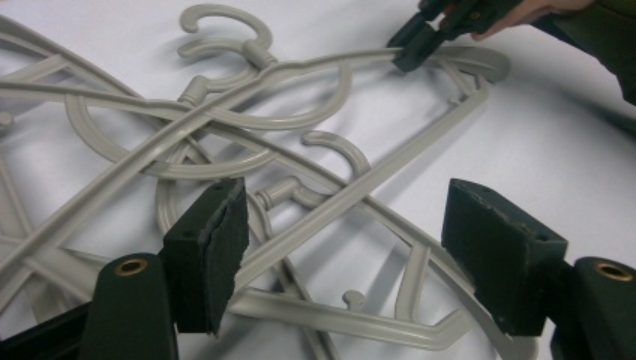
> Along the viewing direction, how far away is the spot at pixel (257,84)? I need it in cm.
23.4 cm.
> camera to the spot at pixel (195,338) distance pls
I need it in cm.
15.4 cm.
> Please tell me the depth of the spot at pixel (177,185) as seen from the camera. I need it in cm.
19.5 cm.
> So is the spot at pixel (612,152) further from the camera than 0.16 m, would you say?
Yes.
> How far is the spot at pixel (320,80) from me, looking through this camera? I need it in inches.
10.9 in.
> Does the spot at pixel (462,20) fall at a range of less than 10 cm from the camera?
No.
